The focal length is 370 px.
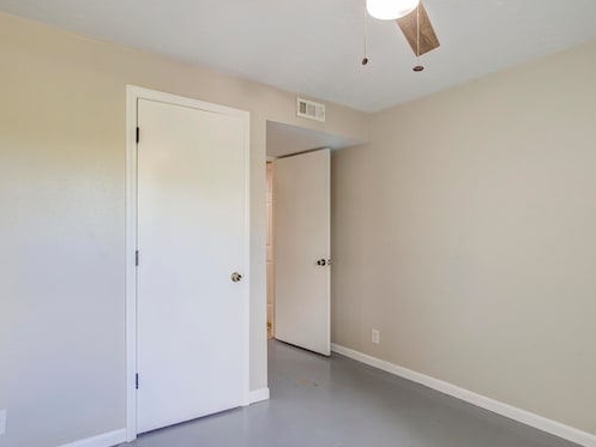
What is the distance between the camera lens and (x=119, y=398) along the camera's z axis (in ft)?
7.02

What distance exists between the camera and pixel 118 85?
2203 millimetres

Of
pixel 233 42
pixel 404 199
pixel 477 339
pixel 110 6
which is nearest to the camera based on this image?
pixel 110 6

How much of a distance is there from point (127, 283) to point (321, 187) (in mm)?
2066

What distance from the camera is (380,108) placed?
3345mm

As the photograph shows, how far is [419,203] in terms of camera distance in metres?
3.08

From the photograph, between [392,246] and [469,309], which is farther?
[392,246]

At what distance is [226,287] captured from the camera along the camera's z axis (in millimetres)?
2586

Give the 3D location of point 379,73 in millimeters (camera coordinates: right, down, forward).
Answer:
(569, -1044, 2600)

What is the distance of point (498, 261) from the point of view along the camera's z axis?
2557 mm

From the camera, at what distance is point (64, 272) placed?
1993 mm

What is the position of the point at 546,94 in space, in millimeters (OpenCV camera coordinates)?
(1556, -810, 2337)

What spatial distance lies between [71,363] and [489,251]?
274 cm

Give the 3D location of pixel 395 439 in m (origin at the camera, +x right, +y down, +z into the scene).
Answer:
(0.58, 1.30, 2.18)

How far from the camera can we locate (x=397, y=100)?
3125 millimetres

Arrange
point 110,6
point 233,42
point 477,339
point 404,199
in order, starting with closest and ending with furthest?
point 110,6
point 233,42
point 477,339
point 404,199

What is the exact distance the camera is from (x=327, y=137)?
3.35 meters

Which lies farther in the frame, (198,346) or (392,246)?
(392,246)

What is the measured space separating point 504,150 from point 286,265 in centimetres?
239

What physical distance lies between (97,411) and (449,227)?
2667 millimetres

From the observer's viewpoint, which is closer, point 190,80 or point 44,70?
point 44,70

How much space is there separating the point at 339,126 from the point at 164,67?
1535 mm

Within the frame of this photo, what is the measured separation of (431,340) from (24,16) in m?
3.36
